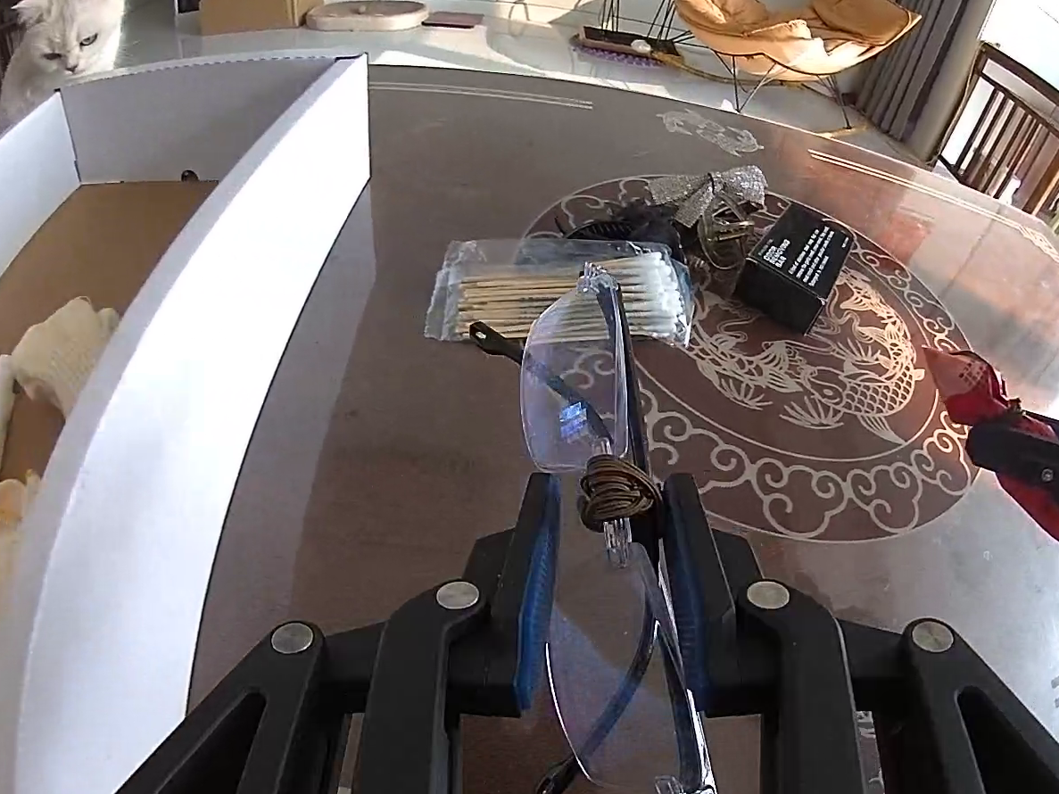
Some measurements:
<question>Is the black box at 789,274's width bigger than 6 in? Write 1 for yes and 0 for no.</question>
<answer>0</answer>
